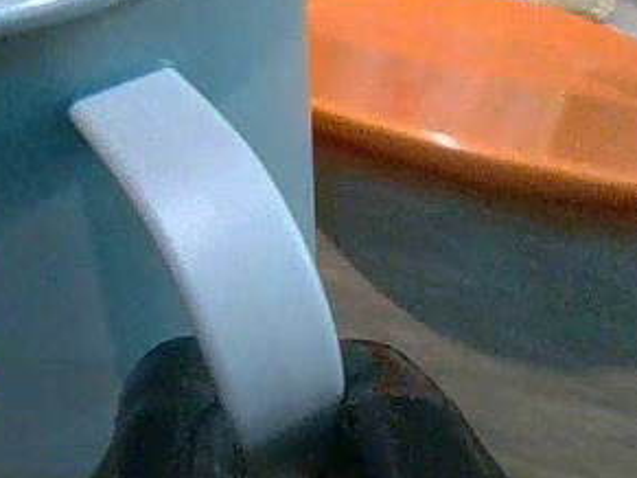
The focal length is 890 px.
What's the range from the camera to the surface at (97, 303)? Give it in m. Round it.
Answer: approximately 0.11 m
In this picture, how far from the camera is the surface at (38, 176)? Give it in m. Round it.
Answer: approximately 0.09 m
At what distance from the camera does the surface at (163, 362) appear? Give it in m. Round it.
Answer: approximately 0.09 m
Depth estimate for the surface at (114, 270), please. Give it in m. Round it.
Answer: approximately 0.10 m
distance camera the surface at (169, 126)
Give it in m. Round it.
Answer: approximately 0.08 m
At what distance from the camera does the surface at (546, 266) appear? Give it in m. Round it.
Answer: approximately 0.22 m
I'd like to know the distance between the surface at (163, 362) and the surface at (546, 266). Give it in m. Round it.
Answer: approximately 0.14 m
